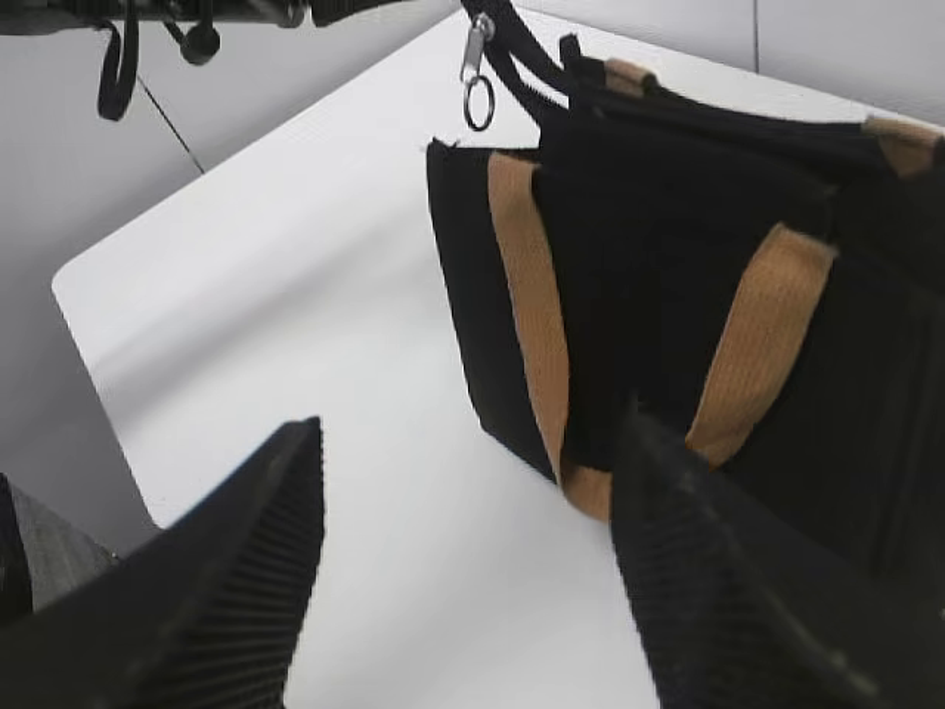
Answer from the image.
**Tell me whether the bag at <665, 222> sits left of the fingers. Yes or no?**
no

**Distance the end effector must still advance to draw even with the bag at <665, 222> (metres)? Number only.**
0.163

